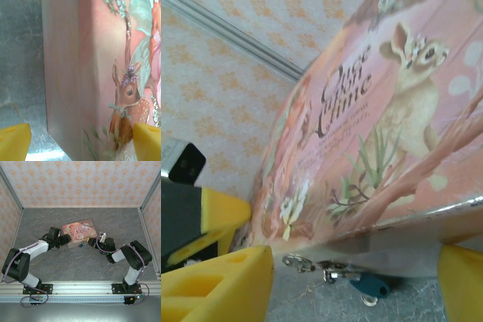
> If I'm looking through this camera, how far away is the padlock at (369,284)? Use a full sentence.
From the viewpoint of this photo, the padlock at (369,284) is 16.3 cm away.
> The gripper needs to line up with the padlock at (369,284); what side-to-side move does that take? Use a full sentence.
The off-center distance of the padlock at (369,284) from the gripper centerline is 0.9 cm right.
